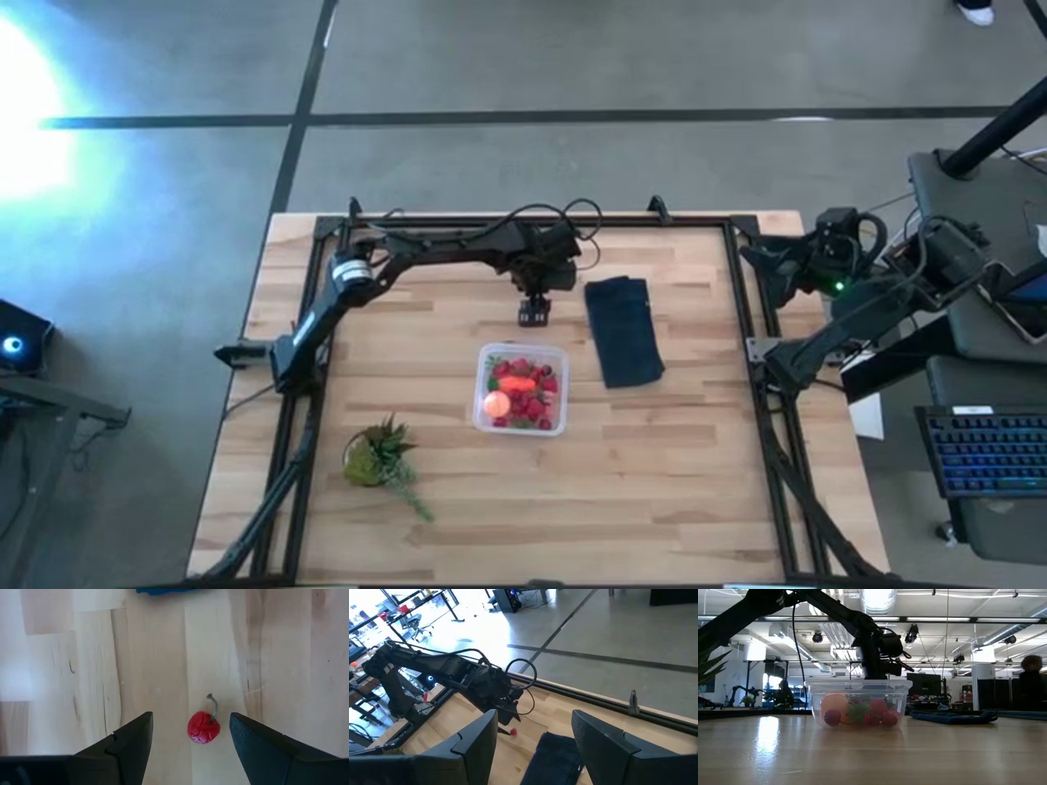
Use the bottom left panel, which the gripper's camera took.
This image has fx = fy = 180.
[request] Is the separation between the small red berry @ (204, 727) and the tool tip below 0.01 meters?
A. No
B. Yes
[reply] A
